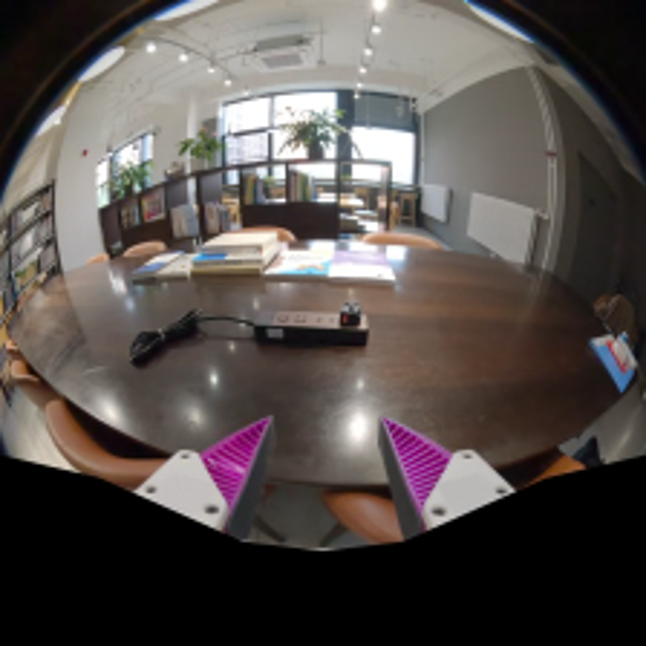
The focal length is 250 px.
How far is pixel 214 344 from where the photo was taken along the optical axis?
46.7 cm

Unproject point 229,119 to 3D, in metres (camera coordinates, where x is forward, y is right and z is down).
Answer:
(4.804, -2.587, -5.561)

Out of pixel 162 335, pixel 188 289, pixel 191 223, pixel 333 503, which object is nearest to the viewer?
pixel 333 503

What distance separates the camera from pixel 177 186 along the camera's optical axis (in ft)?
6.32

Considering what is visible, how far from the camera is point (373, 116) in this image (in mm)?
4598

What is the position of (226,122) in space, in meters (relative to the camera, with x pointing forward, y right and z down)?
(4.849, -2.673, -5.498)

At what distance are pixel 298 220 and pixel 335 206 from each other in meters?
0.31

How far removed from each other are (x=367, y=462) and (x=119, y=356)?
537mm

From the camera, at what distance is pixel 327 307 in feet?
1.94

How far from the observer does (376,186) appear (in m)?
5.00

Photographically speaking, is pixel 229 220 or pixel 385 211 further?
pixel 229 220

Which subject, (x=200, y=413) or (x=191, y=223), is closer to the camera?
(x=200, y=413)

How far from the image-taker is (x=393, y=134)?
4819 mm

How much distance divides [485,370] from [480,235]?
3442 millimetres

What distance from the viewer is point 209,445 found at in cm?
28.3

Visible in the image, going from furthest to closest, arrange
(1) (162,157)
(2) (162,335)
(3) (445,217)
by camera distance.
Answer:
1. (1) (162,157)
2. (3) (445,217)
3. (2) (162,335)

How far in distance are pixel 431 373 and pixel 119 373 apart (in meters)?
0.60

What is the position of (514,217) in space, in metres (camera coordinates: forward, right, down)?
(2.040, 2.177, -1.189)

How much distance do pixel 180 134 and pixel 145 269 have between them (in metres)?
6.66

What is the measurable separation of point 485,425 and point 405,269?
61.4cm

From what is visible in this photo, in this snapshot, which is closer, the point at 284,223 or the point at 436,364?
the point at 436,364

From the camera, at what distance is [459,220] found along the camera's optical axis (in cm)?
362.6

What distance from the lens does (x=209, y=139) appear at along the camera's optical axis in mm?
1711
